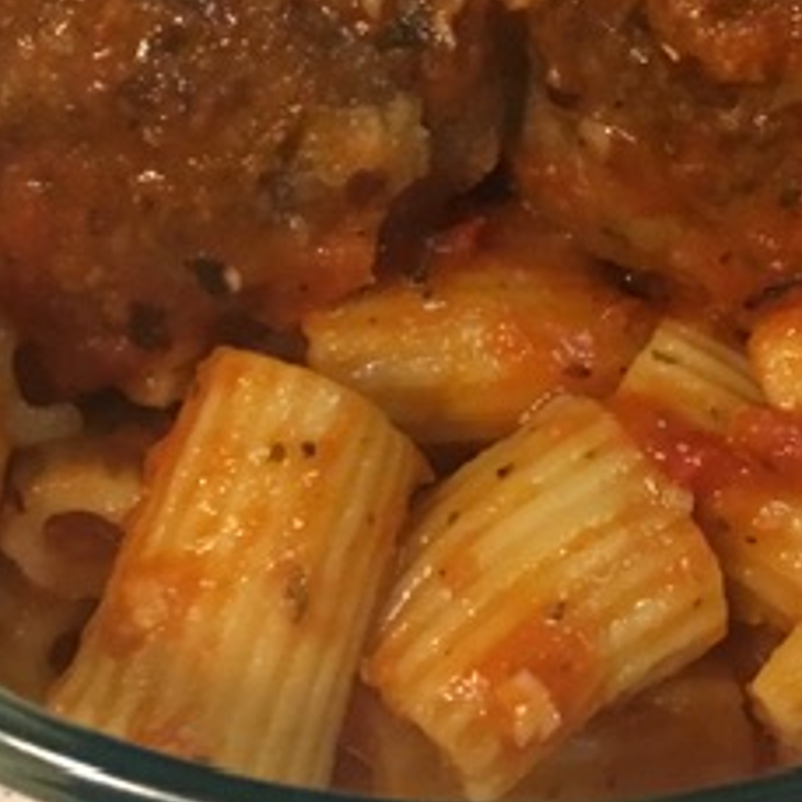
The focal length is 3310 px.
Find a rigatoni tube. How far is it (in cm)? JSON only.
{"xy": [246, 572], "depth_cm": 24.7}
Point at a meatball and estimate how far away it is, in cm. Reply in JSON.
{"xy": [180, 15], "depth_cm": 24.9}
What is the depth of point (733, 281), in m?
0.257
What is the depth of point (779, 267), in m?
0.256
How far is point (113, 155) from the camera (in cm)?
25.1
